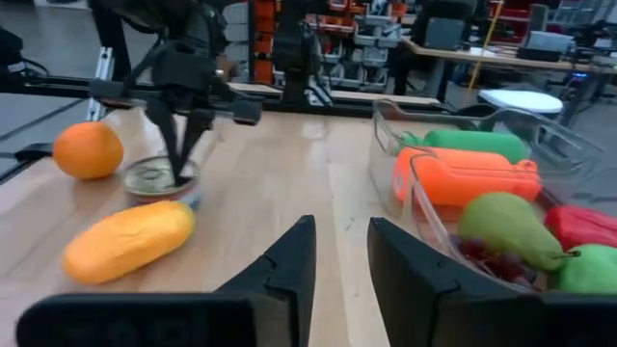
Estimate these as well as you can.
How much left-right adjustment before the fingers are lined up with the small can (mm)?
193 to the left

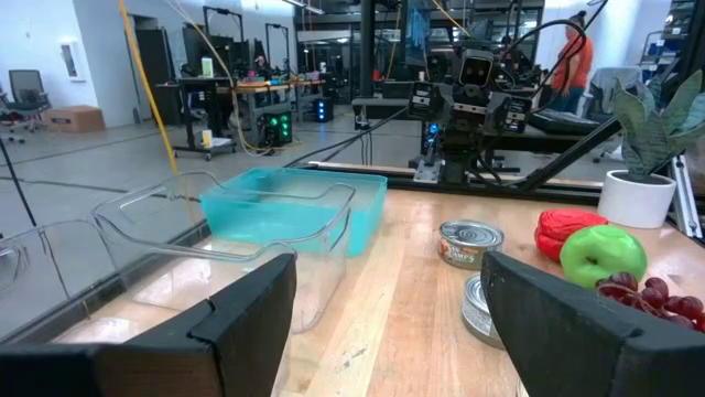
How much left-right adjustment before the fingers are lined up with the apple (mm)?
260 to the right

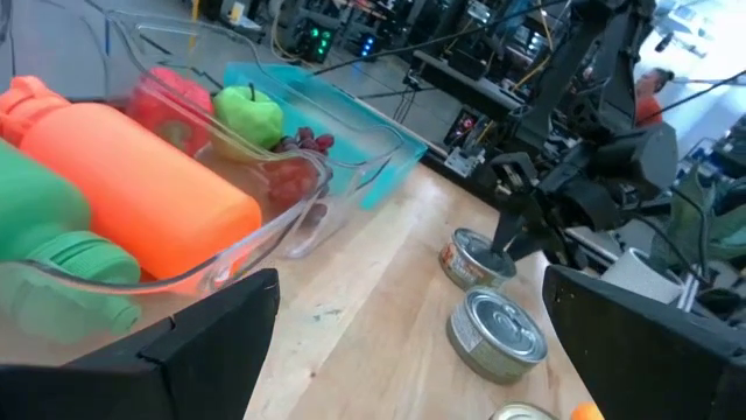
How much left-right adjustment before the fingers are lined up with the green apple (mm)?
140 to the left

